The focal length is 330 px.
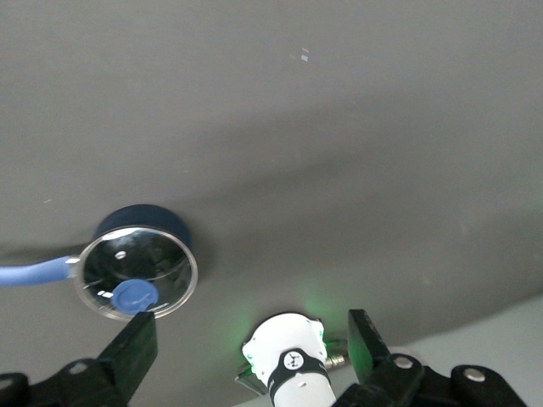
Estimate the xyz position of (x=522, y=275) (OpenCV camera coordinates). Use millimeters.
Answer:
(662, 184, 869)

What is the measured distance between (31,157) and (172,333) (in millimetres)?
414

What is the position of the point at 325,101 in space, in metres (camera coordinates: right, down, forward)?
(0.083, -0.172, 0.533)

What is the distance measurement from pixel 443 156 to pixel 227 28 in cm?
46.0

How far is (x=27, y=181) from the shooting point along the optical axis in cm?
48.0

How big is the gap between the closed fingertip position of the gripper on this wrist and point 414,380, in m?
0.086

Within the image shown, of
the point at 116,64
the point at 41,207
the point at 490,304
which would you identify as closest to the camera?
the point at 116,64

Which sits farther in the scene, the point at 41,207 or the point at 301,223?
the point at 301,223

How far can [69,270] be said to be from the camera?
479mm

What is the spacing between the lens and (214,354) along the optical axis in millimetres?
725

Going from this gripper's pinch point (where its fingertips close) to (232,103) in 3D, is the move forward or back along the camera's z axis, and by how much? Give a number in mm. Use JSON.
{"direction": "forward", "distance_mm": 337}

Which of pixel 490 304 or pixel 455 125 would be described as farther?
pixel 490 304

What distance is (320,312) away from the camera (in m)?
0.747

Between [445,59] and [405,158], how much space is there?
6.91 inches

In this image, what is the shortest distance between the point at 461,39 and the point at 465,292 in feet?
2.007

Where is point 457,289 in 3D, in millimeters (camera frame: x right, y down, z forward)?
(467, 210, 830)

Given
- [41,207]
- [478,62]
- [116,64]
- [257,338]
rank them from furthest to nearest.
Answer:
[257,338], [478,62], [41,207], [116,64]

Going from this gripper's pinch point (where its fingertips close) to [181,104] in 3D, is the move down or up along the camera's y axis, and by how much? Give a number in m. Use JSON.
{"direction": "up", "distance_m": 0.214}

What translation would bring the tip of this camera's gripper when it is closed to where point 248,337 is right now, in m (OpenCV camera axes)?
(-0.047, 0.226, 0.564)

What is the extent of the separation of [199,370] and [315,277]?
341 millimetres

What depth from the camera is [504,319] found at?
906 mm

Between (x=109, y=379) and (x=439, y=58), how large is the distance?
63.0 cm

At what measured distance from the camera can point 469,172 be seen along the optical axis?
26.40 inches

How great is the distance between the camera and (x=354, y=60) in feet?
1.691

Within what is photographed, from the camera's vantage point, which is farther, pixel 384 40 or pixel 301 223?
pixel 301 223

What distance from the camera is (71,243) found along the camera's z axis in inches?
21.14

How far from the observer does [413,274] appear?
764 mm
